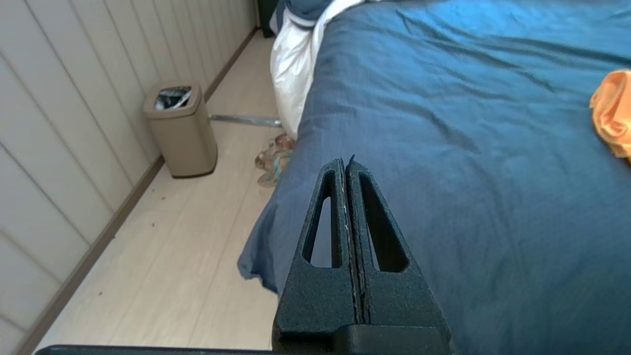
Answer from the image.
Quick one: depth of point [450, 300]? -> 36.2 cm
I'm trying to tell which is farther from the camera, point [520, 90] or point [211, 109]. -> Point [211, 109]
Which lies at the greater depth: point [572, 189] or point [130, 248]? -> Point [130, 248]
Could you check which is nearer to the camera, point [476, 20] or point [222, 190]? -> Point [476, 20]
